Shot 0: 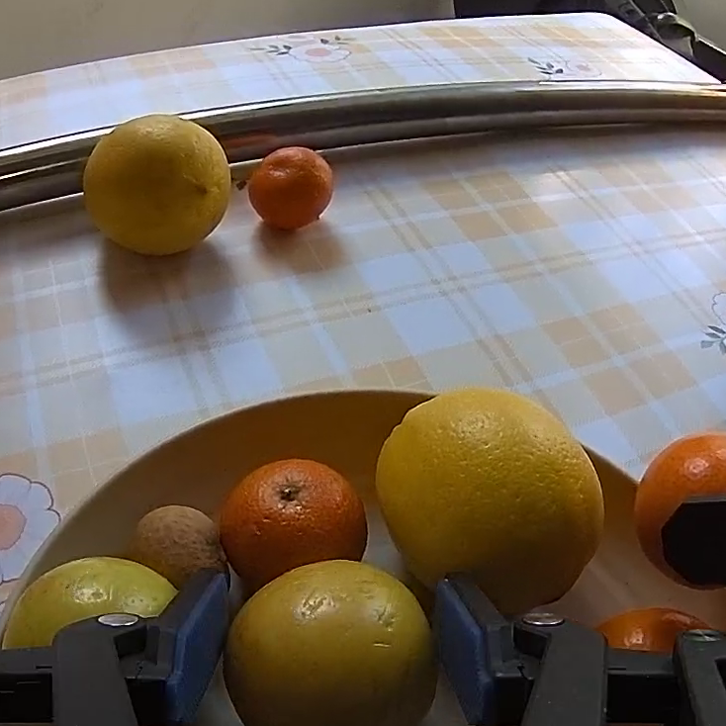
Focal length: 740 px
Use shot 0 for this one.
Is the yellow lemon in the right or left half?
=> left
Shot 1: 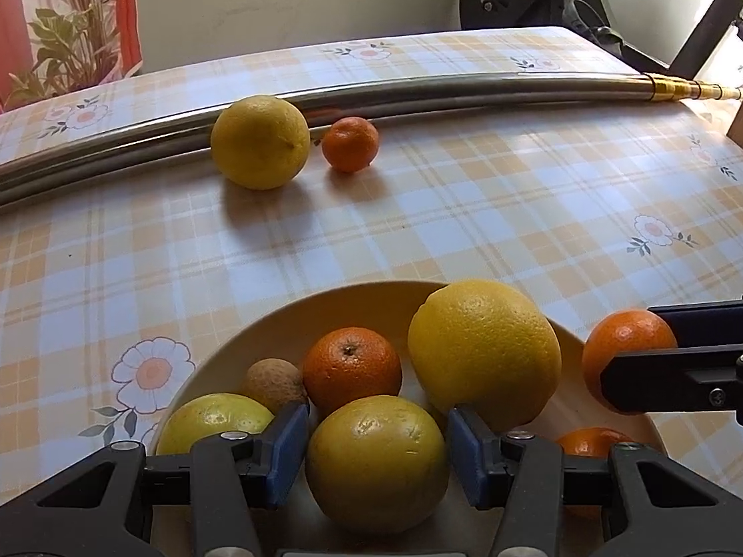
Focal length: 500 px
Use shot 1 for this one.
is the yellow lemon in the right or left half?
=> left
